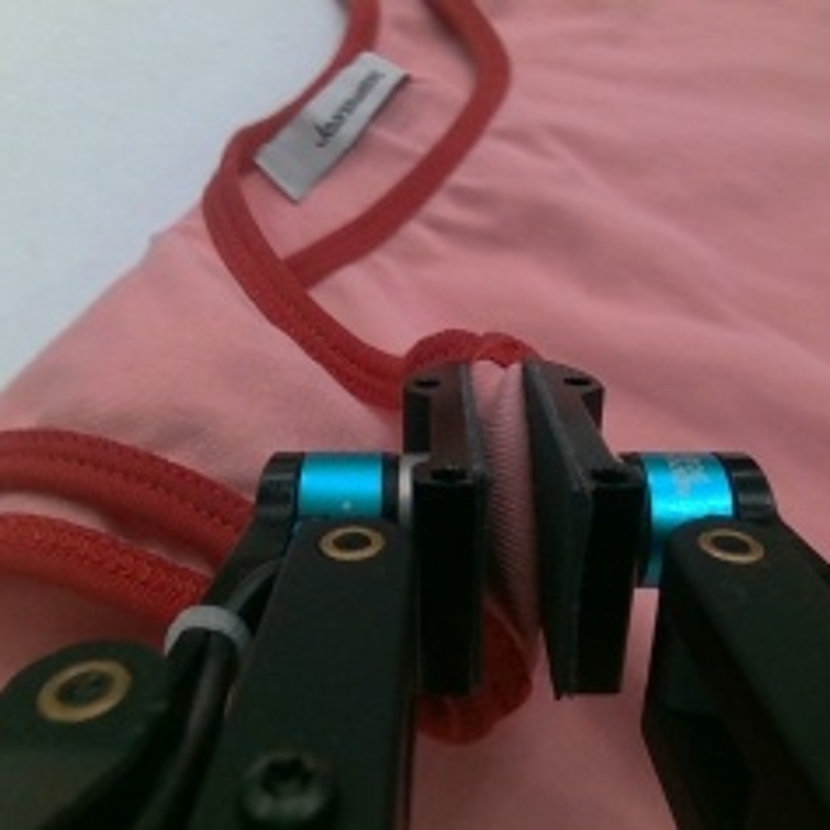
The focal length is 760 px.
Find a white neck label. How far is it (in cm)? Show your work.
Pixel: (320, 131)
Edges: (313, 103), (354, 141)
Span in the image = √((354 - 313)² + (141 - 103)²) = 56 px
Real span ≈ 1.5 cm
Depth = focal length · real span / span in the image = 760 · 1.5 / 56 = 20.4 cm
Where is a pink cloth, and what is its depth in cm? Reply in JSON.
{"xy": [800, 208], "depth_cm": 18.8}
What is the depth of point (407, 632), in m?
0.062
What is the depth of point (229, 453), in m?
0.116
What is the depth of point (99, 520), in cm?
9.9
